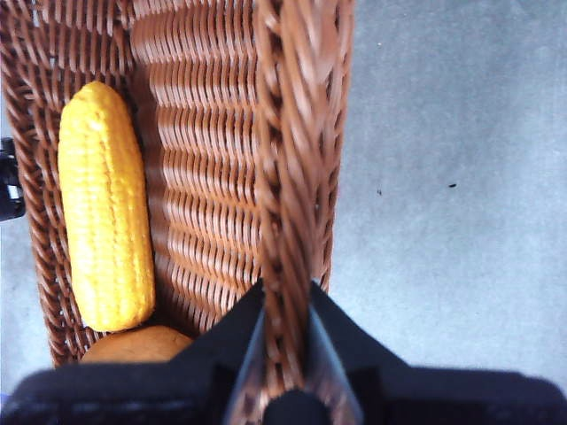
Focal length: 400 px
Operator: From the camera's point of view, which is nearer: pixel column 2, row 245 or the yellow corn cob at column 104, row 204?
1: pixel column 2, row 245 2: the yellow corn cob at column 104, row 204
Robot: 2
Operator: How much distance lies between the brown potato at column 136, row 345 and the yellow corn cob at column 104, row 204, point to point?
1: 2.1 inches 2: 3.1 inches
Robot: 2
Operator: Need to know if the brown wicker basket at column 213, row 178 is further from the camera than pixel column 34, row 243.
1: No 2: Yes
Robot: 1
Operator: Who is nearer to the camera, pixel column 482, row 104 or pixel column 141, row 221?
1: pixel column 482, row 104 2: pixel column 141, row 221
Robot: 2
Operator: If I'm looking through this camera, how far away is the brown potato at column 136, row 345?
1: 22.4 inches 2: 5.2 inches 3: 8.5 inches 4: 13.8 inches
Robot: 3
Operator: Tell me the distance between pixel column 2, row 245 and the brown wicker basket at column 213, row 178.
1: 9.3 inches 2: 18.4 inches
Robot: 2
